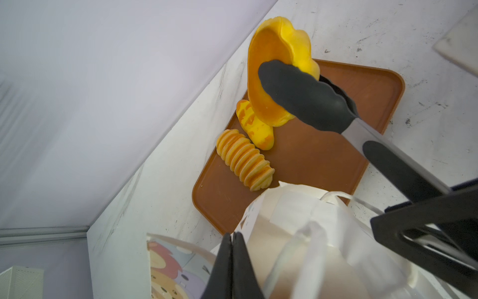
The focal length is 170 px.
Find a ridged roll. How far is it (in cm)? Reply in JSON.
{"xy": [238, 152], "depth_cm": 32.6}
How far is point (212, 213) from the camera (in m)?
0.361
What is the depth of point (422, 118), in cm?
25.0
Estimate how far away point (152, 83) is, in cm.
43.6
